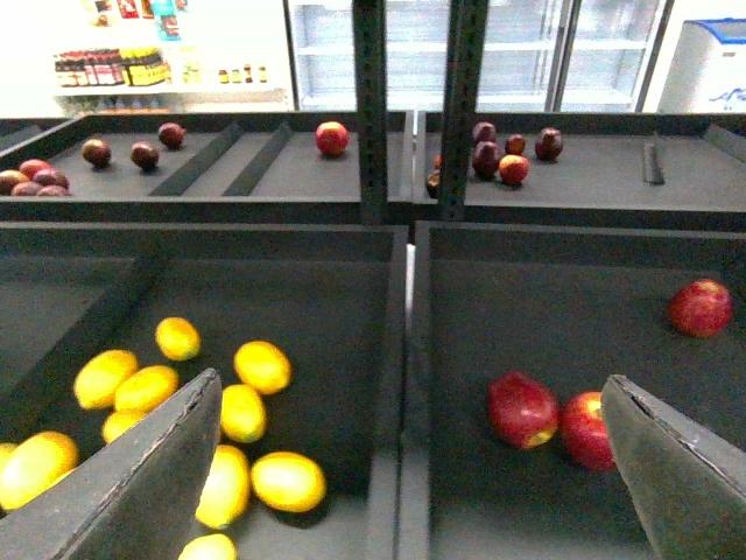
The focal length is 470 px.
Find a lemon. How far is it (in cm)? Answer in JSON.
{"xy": [288, 481], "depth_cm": 48.3}
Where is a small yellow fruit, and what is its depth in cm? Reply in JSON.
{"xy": [260, 362], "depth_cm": 63.1}
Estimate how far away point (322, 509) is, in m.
0.498
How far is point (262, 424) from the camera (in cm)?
57.5
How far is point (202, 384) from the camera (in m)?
0.092
